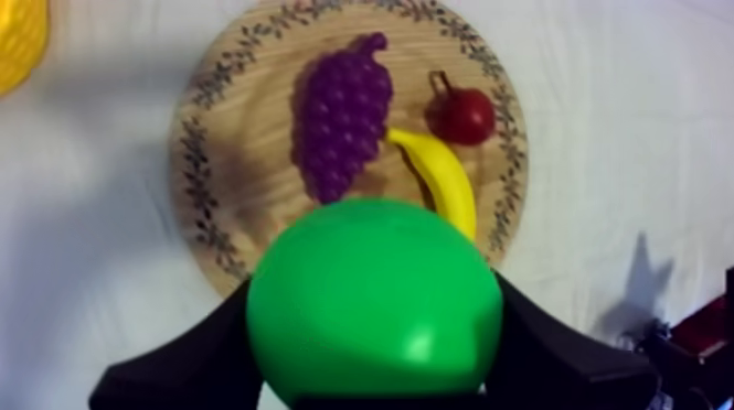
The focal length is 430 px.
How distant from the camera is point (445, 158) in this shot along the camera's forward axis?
369mm

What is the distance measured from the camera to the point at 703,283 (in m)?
0.588

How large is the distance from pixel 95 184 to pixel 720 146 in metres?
0.907

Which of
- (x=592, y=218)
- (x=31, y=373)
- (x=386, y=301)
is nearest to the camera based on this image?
(x=386, y=301)

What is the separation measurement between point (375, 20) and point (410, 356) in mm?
335

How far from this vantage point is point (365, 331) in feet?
0.287

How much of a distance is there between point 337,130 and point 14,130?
0.293 metres

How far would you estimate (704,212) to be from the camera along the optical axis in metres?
0.561

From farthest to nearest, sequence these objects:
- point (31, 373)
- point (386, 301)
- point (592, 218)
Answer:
point (592, 218), point (31, 373), point (386, 301)

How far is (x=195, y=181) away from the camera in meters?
0.328

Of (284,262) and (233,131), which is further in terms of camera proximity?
(233,131)

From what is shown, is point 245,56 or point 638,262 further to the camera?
point 638,262

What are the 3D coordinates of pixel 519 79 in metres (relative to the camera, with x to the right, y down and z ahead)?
(0.162, -0.134, 0.421)

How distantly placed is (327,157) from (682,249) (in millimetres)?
594

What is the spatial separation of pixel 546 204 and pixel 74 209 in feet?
1.552

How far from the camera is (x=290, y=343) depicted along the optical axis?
91mm

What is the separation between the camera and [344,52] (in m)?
0.320

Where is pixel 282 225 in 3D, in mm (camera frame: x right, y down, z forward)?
(-73, 18, 363)

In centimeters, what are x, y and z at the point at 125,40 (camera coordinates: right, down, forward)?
(-20.7, -14.2, 30.3)

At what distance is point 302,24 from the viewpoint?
33.8 centimetres

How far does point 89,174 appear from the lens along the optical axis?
30.7cm

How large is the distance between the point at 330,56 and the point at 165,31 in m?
0.147

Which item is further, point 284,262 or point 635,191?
point 635,191
